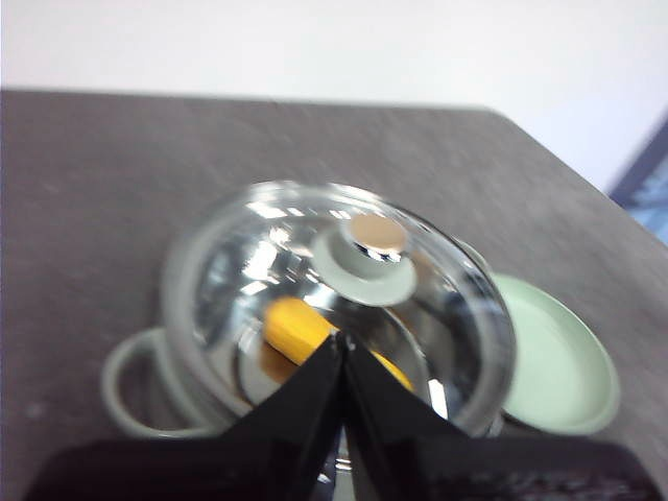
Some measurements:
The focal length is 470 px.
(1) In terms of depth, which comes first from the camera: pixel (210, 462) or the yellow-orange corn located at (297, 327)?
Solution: Pixel (210, 462)
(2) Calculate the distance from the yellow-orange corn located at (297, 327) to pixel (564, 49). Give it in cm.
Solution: Roughly 95.7 centimetres
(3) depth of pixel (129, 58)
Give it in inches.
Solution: Roughly 26.2 inches
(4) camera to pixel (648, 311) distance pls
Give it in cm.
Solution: Roughly 64.4 centimetres
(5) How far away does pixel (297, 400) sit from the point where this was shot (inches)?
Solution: Roughly 3.6 inches
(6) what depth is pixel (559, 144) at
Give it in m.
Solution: Roughly 1.252 metres
